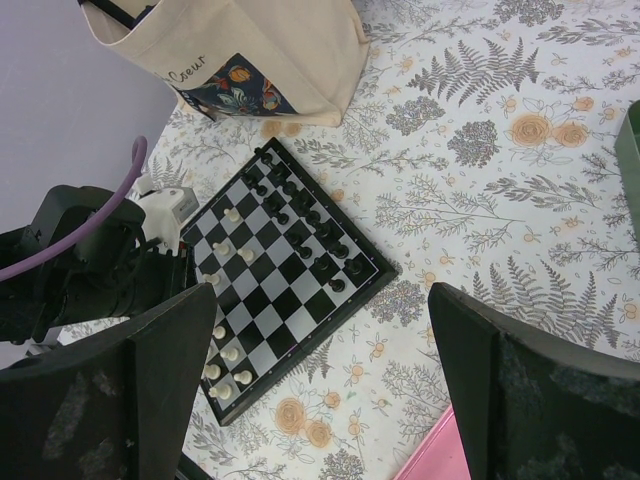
<question>By how much should the gripper move forward to bring its tips level with the board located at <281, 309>? [inches] Answer in JSON.</question>
<answer>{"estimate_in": 6.6}</answer>
<question>Give me the fingertip distance to the white pawn located at <223, 249>. [inches] Answer in JSON.</question>
<answer>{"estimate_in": 16.6}</answer>
<question>Estimate how much forward motion is left before the fingertips come level with the small round-headed cream-white pawn located at <243, 377>. [inches] Answer in JSON.</question>
<answer>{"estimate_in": 3.9}</answer>
<question>What lateral correction lines the TCP up with the board? [inches] Answer in JSON. Count left as positive.</question>
<answer>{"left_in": 2.0}</answer>
<question>Could you work out how far sideways the hand has to go to line up with the small round-headed cream-white pawn located at <243, 377>? [inches] Answer in JSON. Use signs: + is left.</question>
<answer>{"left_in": 3.7}</answer>
